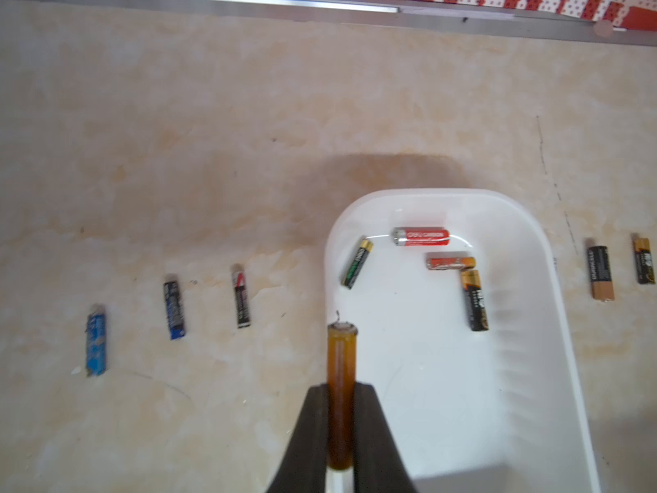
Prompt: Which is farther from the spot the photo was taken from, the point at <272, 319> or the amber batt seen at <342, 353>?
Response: The point at <272, 319> is the farther one.

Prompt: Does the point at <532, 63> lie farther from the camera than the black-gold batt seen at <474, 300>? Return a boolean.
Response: true

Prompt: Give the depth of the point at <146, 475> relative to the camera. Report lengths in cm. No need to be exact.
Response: Roughly 21 cm from the viewpoint.

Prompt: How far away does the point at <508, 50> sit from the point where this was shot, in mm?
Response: 318 mm or so.

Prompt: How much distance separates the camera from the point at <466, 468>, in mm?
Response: The point at <466, 468> sits about 222 mm away.

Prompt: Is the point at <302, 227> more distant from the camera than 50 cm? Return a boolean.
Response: false

